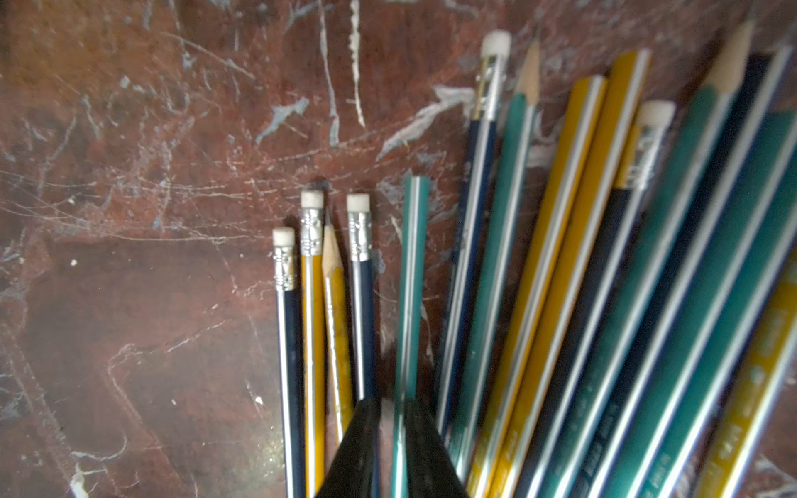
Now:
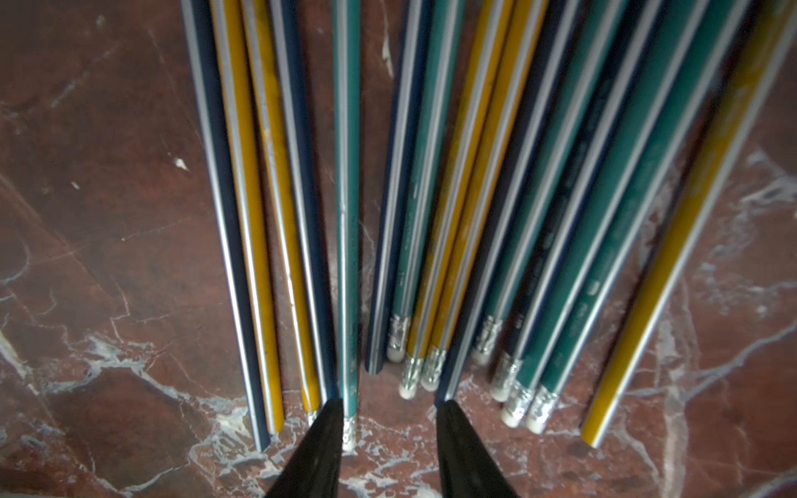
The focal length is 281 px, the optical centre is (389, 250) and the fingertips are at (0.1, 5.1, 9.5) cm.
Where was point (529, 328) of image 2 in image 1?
out of view
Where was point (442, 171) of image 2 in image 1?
[483, 417]
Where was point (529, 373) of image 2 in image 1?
out of view
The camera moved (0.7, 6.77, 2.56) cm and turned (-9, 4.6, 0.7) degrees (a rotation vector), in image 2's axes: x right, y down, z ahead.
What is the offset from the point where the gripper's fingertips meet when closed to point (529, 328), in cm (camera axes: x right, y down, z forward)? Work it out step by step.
Match in image 1: out of view, so can't triangulate
Depth by eye: about 9.3 cm
Right of the camera: about 4.6 cm
Down from the camera: about 2.4 cm
Offset = (right, down, depth) - fingertips = (4.6, 2.4, 9.3) - (0.1, 5.1, 9.5) = (4.5, -2.7, -0.2) cm
Between the fingers? no
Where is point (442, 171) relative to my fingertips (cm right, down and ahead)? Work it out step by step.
Match in image 1: (483, 417)
Lens distortion: small, but non-square pixels can throw off triangulation
Depth by eye: about 8.6 cm
Right of the camera = (x - centre x) * depth / focal length = (442 - 389) * 8.6 / 281 = 1.6 cm
Down from the camera = (y - centre y) * depth / focal length = (171 - 250) * 8.6 / 281 = -2.4 cm
Offset = (right, down, depth) - fingertips = (1.6, -2.4, 8.6) - (0.1, 5.1, 9.5) = (1.5, -7.5, -0.9) cm
Between the fingers? no
